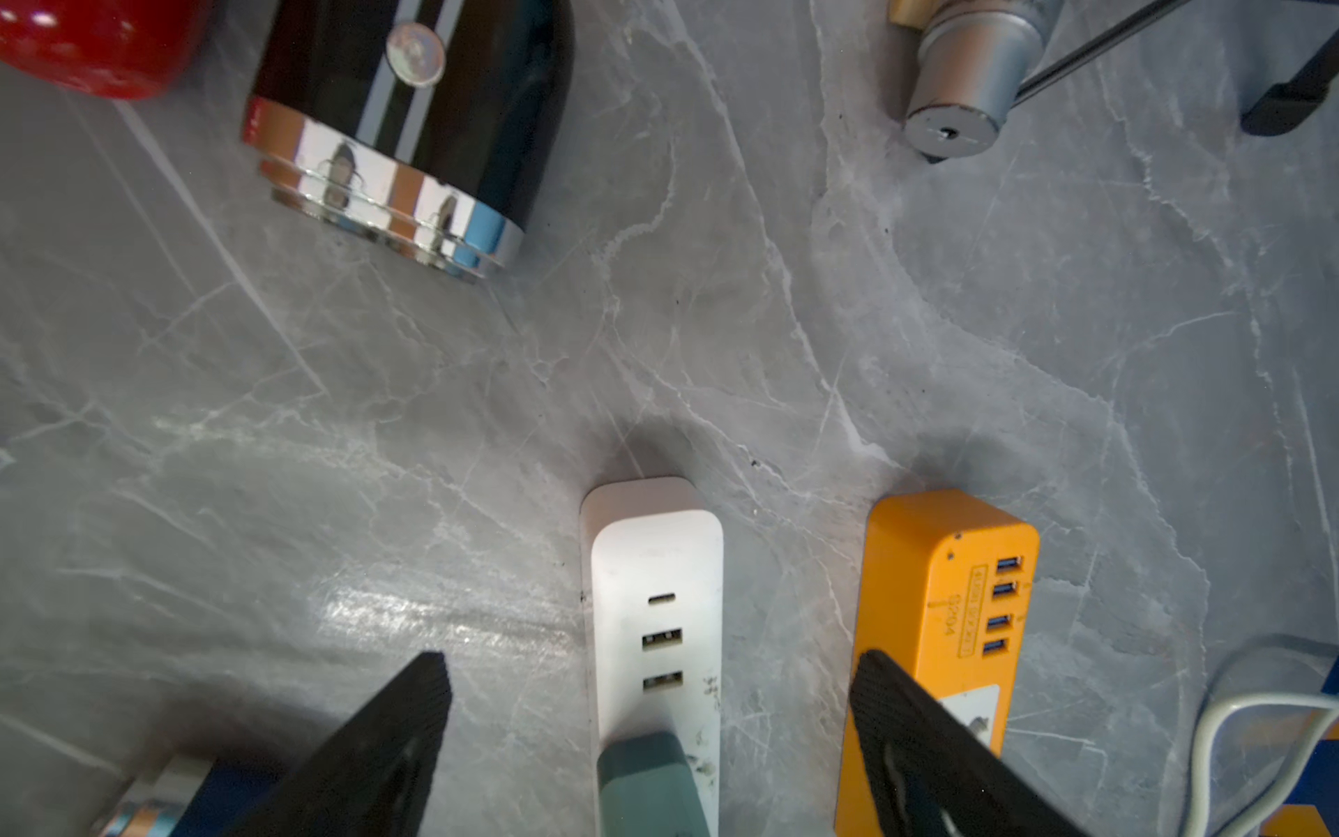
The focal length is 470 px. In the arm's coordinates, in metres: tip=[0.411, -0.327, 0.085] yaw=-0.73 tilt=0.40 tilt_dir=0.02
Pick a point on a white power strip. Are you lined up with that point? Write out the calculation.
White power strip: at (653, 542)
Spot straight below the gripper: (613, 573)
Gap right in the picture: about 0.012 m
Gap up in the picture: about 0.007 m
Picture right, in the arm's axes = (cos(yaw), sin(yaw)) = (cos(-0.73), sin(-0.73)) = (0.745, -0.667)
Picture up, in the arm's axes = (-sin(yaw), cos(yaw)) = (0.667, 0.745)
Move = gap right * picture right + gap up * picture up = 0.012 * (0.745, -0.667) + 0.007 * (0.667, 0.745) = (0.014, -0.003) m
Goal = tip + move = (0.411, -0.327) + (0.014, -0.003) = (0.425, -0.330) m
Length of the move = sqrt(0.014^2 + (-0.003)^2) = 0.014 m
Lined up (within 0.02 m)? 0.014 < 0.02, so yes
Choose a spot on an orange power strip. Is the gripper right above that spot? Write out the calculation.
Orange power strip: at (950, 553)
Spot straight below the gripper: (613, 573)
Gap right in the picture: about 0.115 m
Gap up in the picture: about -0.007 m (measured in the arm's xy plane; from this camera angle, the point appears above the landing spot)
Picture right, in the arm's axes = (cos(yaw), sin(yaw)) = (cos(-0.73), sin(-0.73)) = (0.745, -0.667)
Picture up, in the arm's axes = (-sin(yaw), cos(yaw)) = (0.667, 0.745)
Move = gap right * picture right + gap up * picture up = 0.115 * (0.745, -0.667) + (-0.007) * (0.667, 0.745) = (0.081, -0.082) m
Goal = tip + move = (0.411, -0.327) + (0.081, -0.082) = (0.492, -0.409) m
Length of the move = sqrt(0.081^2 + (-0.082)^2) = 0.115 m
Lined up (within 0.02 m)? 0.115 >= 0.02, so no
